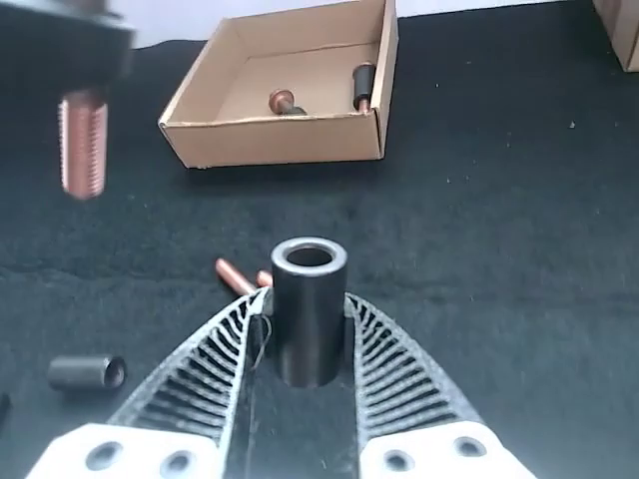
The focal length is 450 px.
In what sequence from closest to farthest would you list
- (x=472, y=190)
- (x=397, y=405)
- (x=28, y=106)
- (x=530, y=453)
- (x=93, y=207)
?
(x=397, y=405) → (x=530, y=453) → (x=472, y=190) → (x=93, y=207) → (x=28, y=106)

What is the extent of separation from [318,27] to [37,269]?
0.319 metres

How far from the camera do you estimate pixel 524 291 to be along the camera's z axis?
0.234 metres

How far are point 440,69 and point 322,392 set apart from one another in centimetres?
29.4

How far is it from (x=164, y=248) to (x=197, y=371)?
0.240m

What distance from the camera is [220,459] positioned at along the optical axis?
0.245 feet

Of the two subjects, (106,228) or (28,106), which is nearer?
(106,228)

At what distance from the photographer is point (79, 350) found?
27.9 cm

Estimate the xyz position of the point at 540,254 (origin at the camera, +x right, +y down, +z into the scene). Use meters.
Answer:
(0.121, 0.011, 0.245)

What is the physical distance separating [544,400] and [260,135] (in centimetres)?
23.4

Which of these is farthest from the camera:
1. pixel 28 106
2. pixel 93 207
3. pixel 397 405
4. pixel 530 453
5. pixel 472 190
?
pixel 28 106

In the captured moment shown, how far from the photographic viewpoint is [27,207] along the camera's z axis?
1.315ft

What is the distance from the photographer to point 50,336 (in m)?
0.293

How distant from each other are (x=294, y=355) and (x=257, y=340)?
0.011 metres

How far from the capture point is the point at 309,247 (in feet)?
0.398

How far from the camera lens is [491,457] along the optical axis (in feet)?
0.243

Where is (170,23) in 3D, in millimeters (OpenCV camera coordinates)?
(-162, -233, 502)

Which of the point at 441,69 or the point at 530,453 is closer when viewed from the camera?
the point at 530,453

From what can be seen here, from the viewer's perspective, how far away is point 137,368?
0.260 m

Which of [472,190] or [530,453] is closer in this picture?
[530,453]

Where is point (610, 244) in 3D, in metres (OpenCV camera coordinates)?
(0.154, 0.006, 0.239)

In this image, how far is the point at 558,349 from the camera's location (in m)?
0.210

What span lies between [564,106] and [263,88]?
25.9 cm
